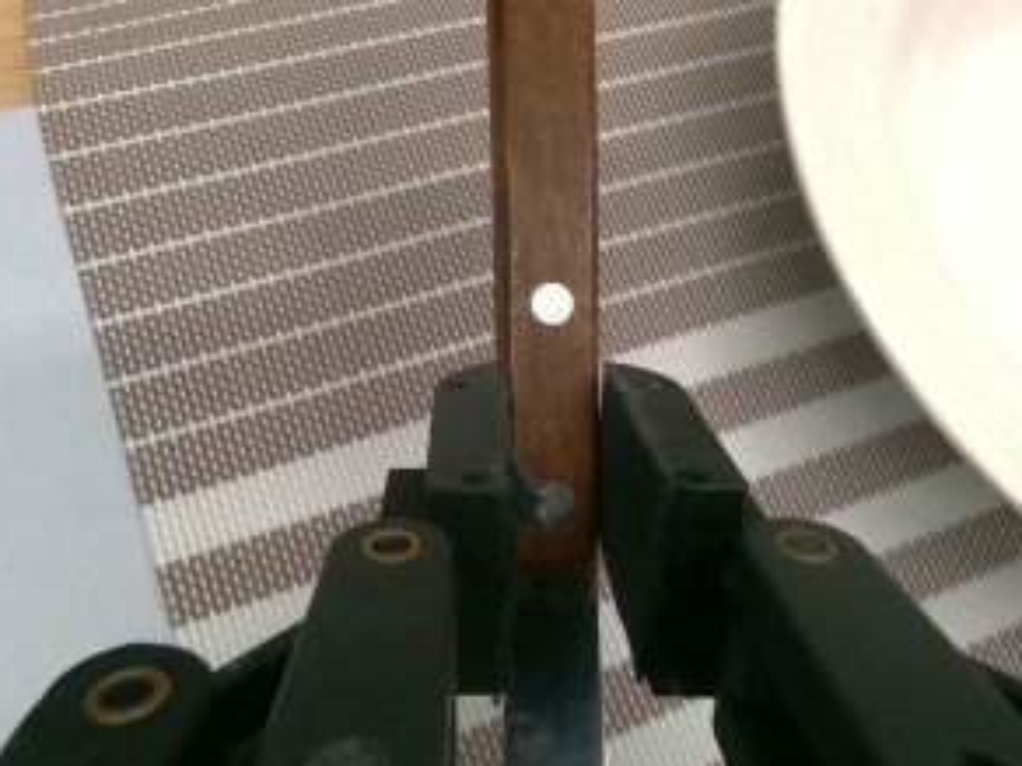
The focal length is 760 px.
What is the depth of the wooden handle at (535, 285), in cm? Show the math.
Actual size: about 1.3 cm
Endpoints: (498, 287), (596, 284)
Apparent size = sqrt((596 - 498)^2 + (287 - 284)^2) = 98 px
Depth = focal length * actual size / apparent size = 760 * 1.3 / 98 = 10.1 cm
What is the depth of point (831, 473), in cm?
15.8
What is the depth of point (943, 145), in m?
0.175
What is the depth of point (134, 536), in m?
0.139
